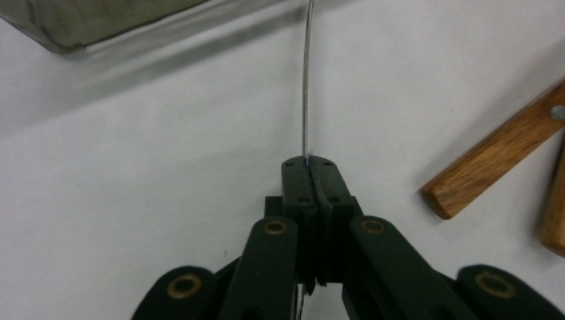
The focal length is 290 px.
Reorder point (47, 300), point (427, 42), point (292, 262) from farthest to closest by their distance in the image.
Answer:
1. point (427, 42)
2. point (47, 300)
3. point (292, 262)

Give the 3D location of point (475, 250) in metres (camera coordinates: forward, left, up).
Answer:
(0.123, -0.083, -0.038)

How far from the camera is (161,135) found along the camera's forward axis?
12.3 cm

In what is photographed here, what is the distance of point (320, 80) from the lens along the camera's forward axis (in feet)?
0.43

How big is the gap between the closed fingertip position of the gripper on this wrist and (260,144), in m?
0.03

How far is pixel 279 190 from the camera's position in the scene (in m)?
0.12

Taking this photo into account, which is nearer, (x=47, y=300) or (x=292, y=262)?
(x=292, y=262)

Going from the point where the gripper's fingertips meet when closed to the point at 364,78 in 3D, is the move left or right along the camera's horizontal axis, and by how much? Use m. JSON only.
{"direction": "right", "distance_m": 0.028}

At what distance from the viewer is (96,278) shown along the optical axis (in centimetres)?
11.3

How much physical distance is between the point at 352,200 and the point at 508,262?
95 mm

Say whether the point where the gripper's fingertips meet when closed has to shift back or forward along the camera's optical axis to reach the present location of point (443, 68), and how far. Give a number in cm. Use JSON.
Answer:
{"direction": "forward", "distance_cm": 2.1}

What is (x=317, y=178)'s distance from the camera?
9.0cm

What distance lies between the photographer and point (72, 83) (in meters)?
0.12

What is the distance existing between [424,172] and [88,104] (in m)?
0.15

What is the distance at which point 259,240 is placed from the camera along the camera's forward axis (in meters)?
0.07

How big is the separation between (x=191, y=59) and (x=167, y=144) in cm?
4.0

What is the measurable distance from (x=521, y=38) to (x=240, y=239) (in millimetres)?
163

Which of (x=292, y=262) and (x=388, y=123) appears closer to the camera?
(x=292, y=262)

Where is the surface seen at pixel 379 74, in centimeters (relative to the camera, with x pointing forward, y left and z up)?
(13.2, -4.4, 4.0)

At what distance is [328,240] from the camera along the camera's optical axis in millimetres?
77

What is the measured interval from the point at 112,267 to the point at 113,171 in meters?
0.04

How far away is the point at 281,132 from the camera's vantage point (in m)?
0.13

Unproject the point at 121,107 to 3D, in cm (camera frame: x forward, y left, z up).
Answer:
(12.4, 6.9, 2.3)

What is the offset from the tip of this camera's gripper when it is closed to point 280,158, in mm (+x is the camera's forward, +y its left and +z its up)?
(11, 10, 9)

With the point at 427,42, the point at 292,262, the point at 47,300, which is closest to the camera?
the point at 292,262

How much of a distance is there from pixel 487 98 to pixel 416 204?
0.06m

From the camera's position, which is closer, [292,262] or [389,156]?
[292,262]
